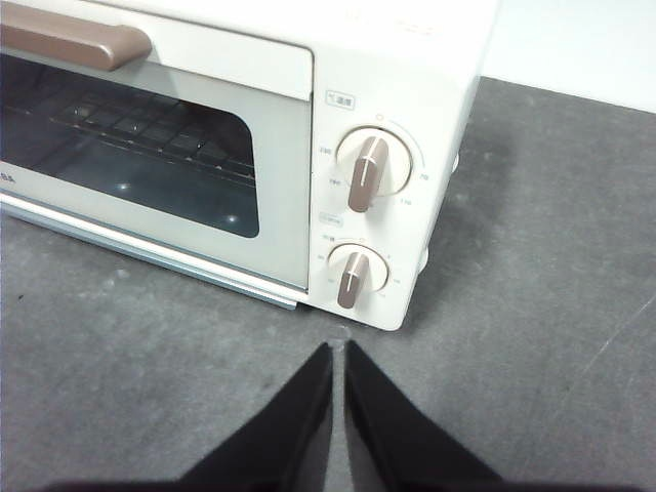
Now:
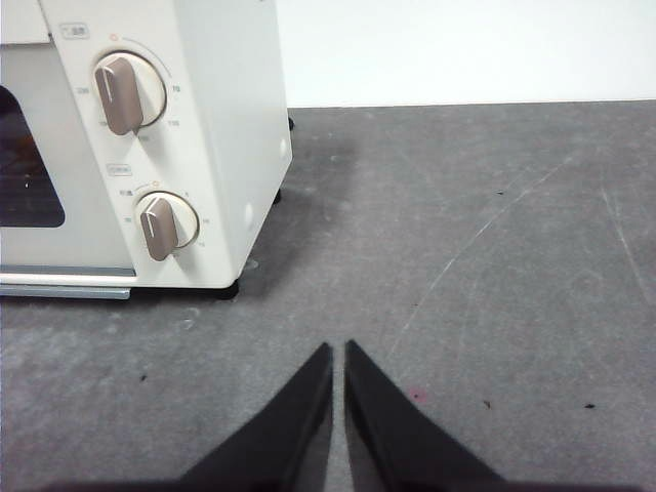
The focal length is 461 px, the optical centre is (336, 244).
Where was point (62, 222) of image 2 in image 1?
[254, 236]
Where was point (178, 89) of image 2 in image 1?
[426, 178]
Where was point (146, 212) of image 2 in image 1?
[350, 272]
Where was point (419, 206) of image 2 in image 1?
[579, 253]
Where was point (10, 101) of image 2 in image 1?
[245, 133]
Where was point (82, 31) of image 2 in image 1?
[348, 102]
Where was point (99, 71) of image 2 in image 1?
[362, 160]
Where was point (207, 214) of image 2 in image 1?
[400, 277]
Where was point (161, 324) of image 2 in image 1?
[315, 338]
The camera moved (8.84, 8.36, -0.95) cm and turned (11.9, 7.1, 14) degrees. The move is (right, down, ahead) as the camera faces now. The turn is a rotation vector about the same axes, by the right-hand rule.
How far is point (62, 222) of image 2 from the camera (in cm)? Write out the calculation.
In image 1: (254, 236)
Lens distortion: small
Without the rotation = (254, 236) rotated by (-11.9, -7.1, -14) degrees = (204, 362)
Shift in x = 204 - 62 = 142 px
Pixels from centre = 204 - 336 = -132 px
Depth = (focal length · move right - pixels from centre · move ahead) / shift = (461 · 8.84 - (-132) · (-0.95)) / 142 = (4075.24 - 125.4) / 142 = 3949.84 / 142 = 27.8 cm
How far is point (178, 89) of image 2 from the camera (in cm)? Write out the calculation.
In image 1: (426, 178)
Lens distortion: small
Without the rotation = (426, 178) rotated by (-11.9, -7.1, -14) degrees = (361, 261)
Shift in x = 361 - 178 = 183 px
Pixels from centre = 361 - 336 = 25 px
Depth = (focal length · move right - pixels from centre · move ahead) / shift = (461 · 8.84 - 25 · (-0.95)) / 183 = (4075.24 - (-23.75)) / 183 = 4098.99 / 183 = 22.4 cm
